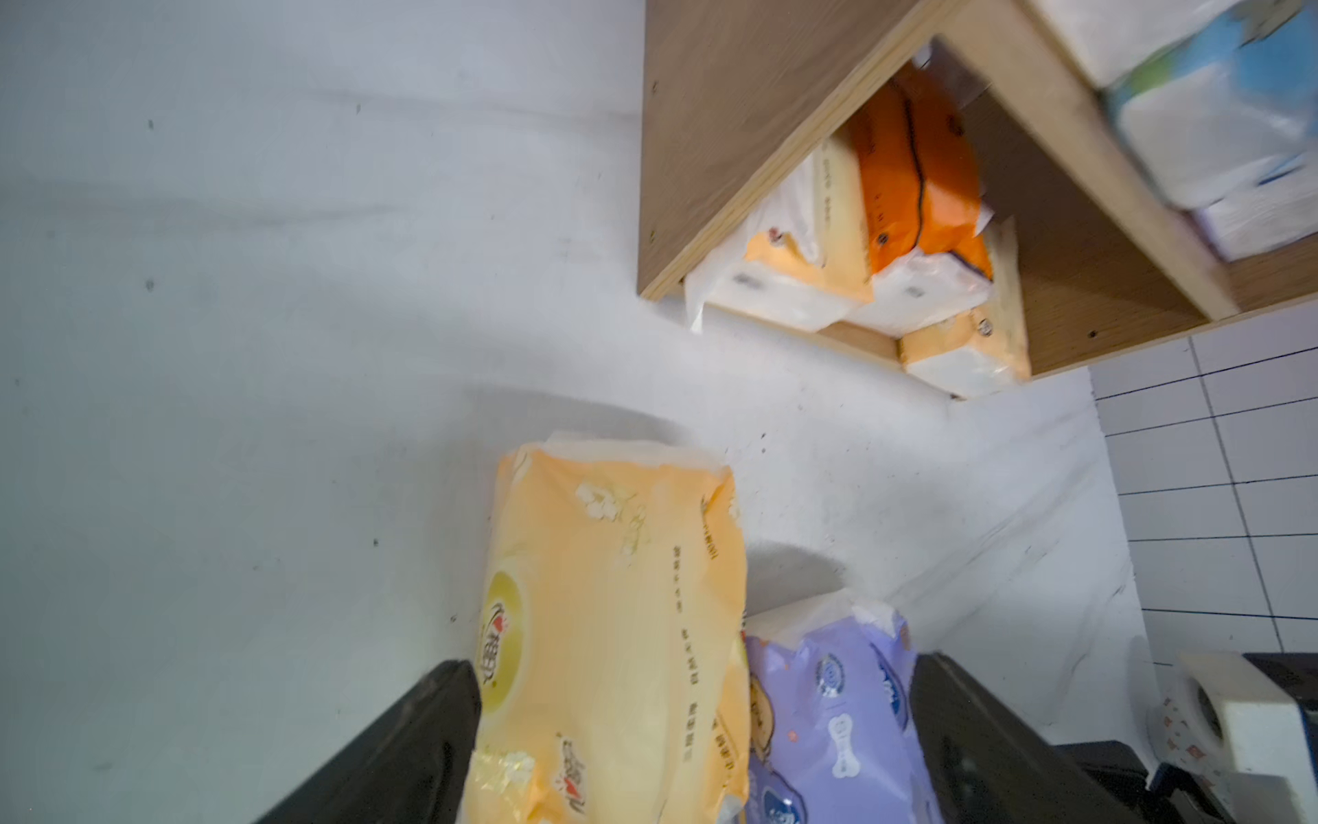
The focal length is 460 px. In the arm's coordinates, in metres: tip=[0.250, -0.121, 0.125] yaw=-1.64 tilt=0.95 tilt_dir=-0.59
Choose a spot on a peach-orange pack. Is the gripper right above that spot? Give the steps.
Peach-orange pack: at (612, 626)
Spot straight below the gripper: (564, 639)
Gap right in the picture ≈ 0.016 m
Gap up in the picture ≈ 0.003 m
Picture right, in the arm's axes = (cos(yaw), sin(yaw)) = (cos(-1.64), sin(-1.64)) = (-0.069, -0.998)
Picture up, in the arm's axes = (-sin(yaw), cos(yaw)) = (0.998, -0.069)
Move = gap right · picture right + gap up · picture up = 0.016 · (-0.069, -0.998) + 0.003 · (0.998, -0.069) = (0.002, -0.016) m
Goal = tip + move = (0.250, -0.121) + (0.002, -0.016) = (0.252, -0.137) m
Distance to move = √(0.002² + (-0.016)²) = 0.016 m
Lined up (within 0.02 m)? 0.016 < 0.02, so yes
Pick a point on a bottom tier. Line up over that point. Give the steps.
Bottom tier: at (1099, 282)
Spot straight below the gripper: (564, 639)
Gap right in the picture ≈ 0.351 m
Gap up in the picture ≈ 0.200 m
Picture right, in the arm's axes = (cos(yaw), sin(yaw)) = (cos(-1.64), sin(-1.64)) = (-0.069, -0.998)
Picture up, in the arm's axes = (-sin(yaw), cos(yaw)) = (0.998, -0.069)
Move = gap right · picture right + gap up · picture up = 0.351 · (-0.069, -0.998) + 0.200 · (0.998, -0.069) = (0.175, -0.364) m
Goal = tip + move = (0.250, -0.121) + (0.175, -0.364) = (0.425, -0.485) m
Distance to move = √(0.175² + (-0.364)²) = 0.404 m
Lined up to begin with (within 0.02 m)? 0.404 ≥ 0.02, so no
